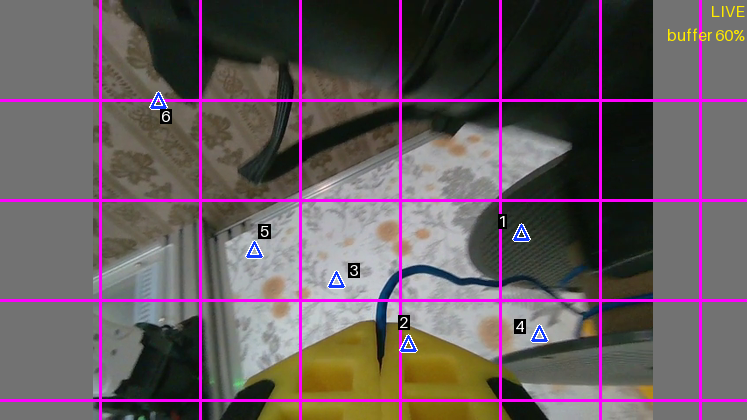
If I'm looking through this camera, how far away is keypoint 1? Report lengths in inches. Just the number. 6.2
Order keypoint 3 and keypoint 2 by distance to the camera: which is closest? keypoint 2
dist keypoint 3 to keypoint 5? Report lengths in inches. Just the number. 6.7
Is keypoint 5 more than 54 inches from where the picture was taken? No
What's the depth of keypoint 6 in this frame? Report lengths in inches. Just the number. 20.1
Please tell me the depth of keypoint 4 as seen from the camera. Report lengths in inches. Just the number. 15.8
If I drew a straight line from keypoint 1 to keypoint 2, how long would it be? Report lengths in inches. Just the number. 4.0
